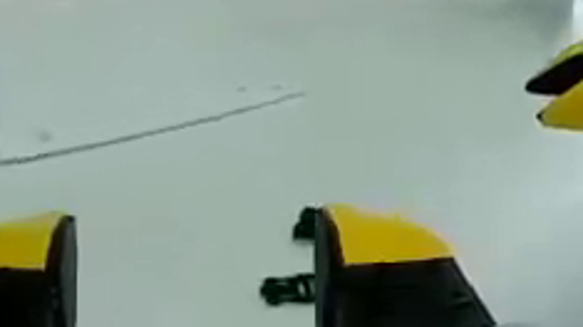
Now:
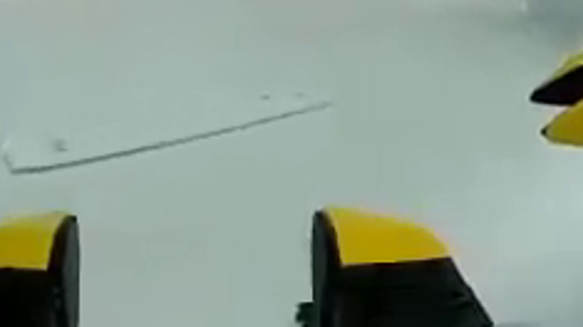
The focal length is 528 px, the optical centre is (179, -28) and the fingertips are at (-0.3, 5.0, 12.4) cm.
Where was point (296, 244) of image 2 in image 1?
[280, 227]
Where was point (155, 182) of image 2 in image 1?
[138, 170]
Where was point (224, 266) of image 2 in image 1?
[207, 248]
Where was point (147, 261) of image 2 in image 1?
[131, 244]
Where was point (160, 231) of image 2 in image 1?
[143, 216]
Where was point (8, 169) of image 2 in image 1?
out of view
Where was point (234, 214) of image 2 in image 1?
[217, 200]
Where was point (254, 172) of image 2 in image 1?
[236, 160]
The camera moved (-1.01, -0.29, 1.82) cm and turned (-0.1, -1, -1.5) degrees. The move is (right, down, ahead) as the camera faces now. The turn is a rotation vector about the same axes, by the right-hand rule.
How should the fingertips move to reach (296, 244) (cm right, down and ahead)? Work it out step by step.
In image 1: (280, 227)
Lens distortion: too large to triangulate
Depth ≈ 26.9 cm
Right of the camera ≈ 6.7 cm
Down from the camera ≈ 15.6 cm
From the fingertips = (right, down, depth) − fingertips = (6.7, 15.6, 26.9) − (-0.3, 5.0, 12.4) = (7.0, 10.6, 14.5) cm
Between the fingers? no
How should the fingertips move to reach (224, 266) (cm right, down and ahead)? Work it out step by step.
In image 1: (207, 248)
Lens distortion: too large to triangulate
Depth ≈ 25.2 cm
Right of the camera ≈ 2.4 cm
Down from the camera ≈ 15.8 cm
From the fingertips = (right, down, depth) − fingertips = (2.4, 15.8, 25.2) − (-0.3, 5.0, 12.4) = (2.7, 10.8, 12.8) cm
Between the fingers? no
